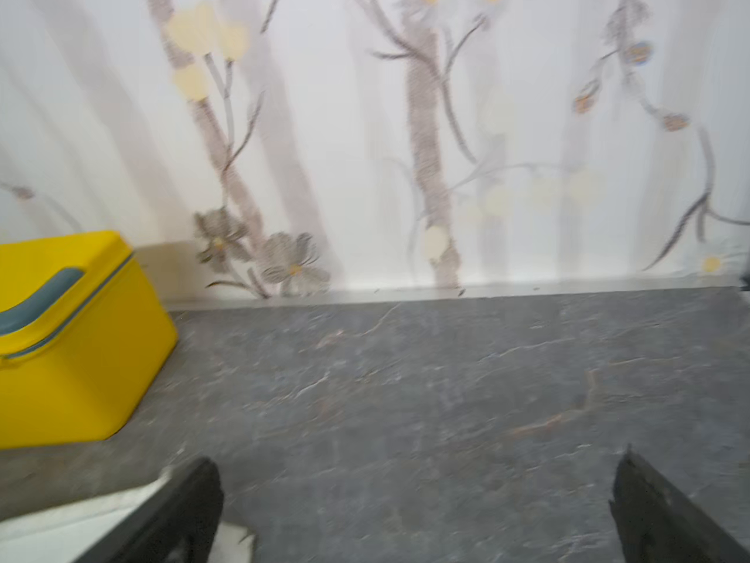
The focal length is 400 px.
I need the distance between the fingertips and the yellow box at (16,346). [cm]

around 41.0cm

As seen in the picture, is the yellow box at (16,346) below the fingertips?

no

